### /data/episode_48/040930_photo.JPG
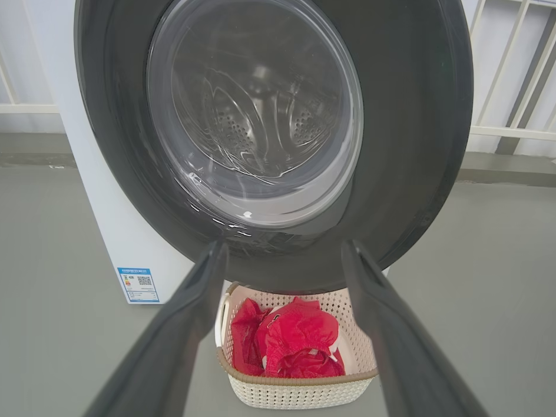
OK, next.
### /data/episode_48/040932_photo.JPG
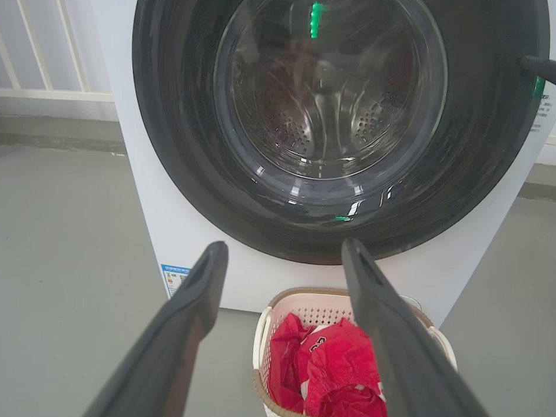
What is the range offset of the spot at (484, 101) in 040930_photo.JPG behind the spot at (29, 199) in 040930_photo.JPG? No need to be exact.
0.30 m

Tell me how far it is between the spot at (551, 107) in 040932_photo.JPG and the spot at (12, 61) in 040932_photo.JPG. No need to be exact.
1.82 m

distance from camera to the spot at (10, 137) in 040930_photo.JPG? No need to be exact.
1.28 m

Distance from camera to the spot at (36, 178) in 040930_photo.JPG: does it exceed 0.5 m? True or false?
True

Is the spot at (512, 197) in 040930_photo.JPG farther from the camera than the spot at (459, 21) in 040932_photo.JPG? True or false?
True

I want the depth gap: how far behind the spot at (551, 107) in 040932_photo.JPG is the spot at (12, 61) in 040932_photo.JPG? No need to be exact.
0.91 m

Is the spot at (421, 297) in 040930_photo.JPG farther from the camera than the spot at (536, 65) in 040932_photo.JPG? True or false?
True

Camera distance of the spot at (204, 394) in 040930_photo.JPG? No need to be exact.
0.51 m

